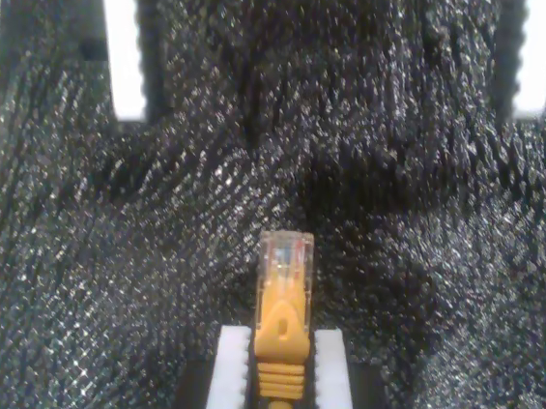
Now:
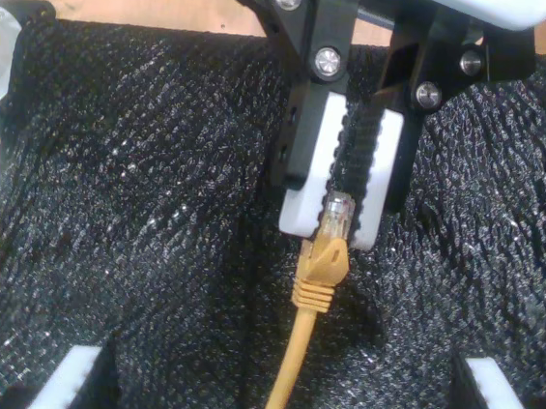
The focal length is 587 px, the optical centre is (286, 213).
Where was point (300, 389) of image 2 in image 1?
hidden
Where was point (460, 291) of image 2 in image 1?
[529, 227]
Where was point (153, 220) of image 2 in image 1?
[159, 163]
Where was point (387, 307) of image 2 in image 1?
[436, 251]
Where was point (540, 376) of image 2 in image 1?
out of view
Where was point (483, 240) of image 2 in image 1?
out of view
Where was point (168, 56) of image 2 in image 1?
out of view
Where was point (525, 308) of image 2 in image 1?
out of view
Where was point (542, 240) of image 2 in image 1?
out of view
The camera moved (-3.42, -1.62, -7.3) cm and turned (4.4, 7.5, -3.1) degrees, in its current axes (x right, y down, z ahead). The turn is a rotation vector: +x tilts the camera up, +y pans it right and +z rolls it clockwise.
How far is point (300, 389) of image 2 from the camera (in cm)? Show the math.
Same point in image 1: hidden, so can't triangulate
Depth ≈ 44.9 cm
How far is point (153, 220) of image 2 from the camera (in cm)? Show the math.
Same point in image 1: (159, 163)
Lens distortion: small
With the camera's turn undone = (159, 163) rotated by (-4.4, -7.5, 3.1) degrees = (78, 198)
Disparity in x = 78 − 153 = -75 px
Pixels from centre = 78 − 286 = -208 px
Depth = (focal length × move right − pixels from centre × move ahead) / disparity = (587 × (-3.42) − (-208) × (-7.3)) / (-75) = (-2007.54 − 1518.4) / (-75) = -3525.94 / (-75) = 47.0 cm
